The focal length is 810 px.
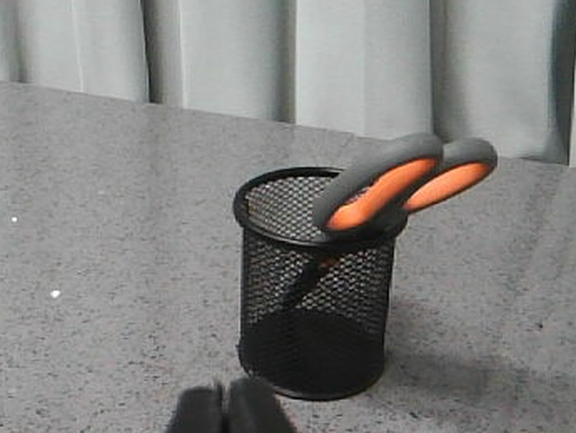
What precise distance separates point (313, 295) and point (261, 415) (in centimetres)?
32.7

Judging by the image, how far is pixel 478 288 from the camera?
540 millimetres

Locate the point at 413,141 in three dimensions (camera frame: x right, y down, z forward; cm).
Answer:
(5.4, -3.3, 36.2)

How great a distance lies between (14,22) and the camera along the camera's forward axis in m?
0.858

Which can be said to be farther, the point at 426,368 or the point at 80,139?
the point at 80,139

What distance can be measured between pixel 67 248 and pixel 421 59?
14.44 inches

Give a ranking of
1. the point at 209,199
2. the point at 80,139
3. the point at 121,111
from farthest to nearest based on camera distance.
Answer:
the point at 121,111 > the point at 80,139 > the point at 209,199

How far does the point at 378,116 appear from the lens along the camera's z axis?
763 millimetres

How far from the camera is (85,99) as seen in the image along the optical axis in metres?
0.826

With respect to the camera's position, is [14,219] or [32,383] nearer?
[32,383]

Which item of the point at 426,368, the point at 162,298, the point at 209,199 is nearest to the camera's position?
the point at 426,368

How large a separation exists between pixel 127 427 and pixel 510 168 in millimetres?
425

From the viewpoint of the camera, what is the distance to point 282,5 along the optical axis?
77.6 cm

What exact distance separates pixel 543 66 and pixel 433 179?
0.406 metres

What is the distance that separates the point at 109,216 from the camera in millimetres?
606

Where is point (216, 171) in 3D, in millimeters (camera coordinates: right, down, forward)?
(-60, -38, 684)

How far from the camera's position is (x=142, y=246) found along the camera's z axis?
0.567 m

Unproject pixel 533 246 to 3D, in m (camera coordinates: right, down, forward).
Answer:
(0.171, 0.021, 0.590)

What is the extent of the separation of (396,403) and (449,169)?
133mm

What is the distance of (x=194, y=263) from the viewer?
552 mm

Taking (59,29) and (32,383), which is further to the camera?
(59,29)

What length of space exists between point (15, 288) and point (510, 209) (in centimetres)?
36.9

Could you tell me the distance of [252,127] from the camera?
30.32 inches
